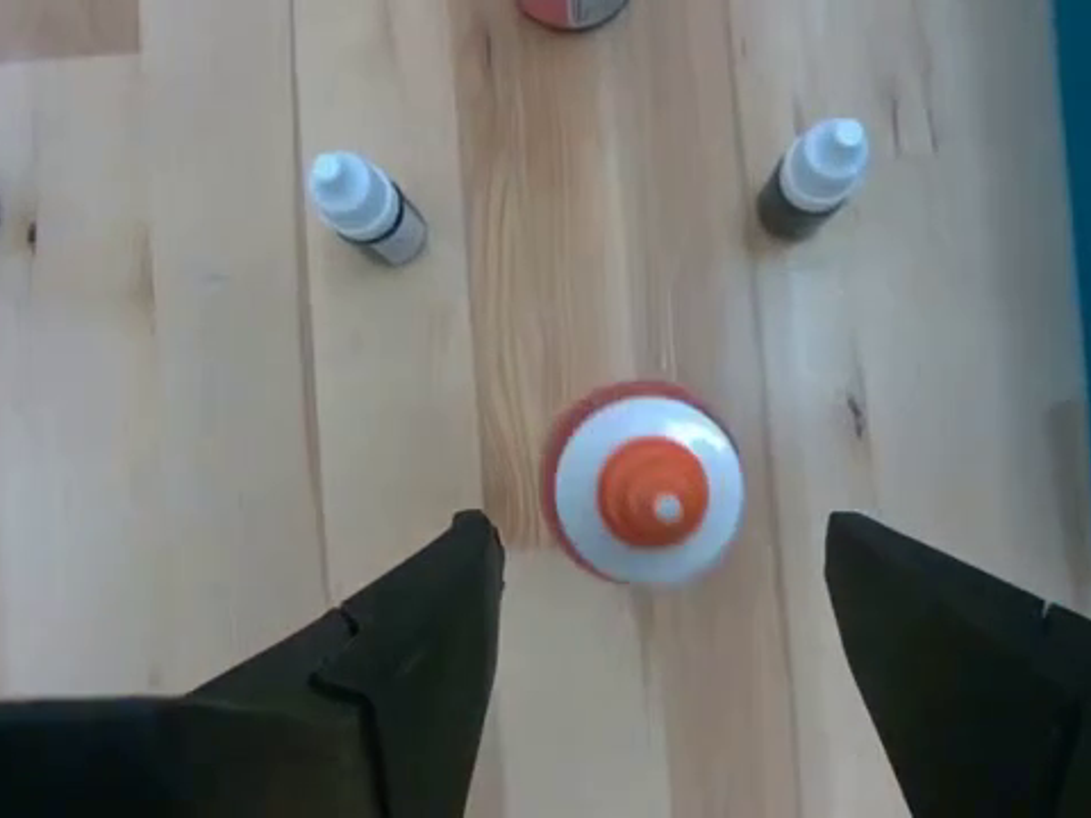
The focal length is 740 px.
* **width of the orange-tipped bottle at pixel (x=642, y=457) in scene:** 0.029 m
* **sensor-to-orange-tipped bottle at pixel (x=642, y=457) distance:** 0.099 m
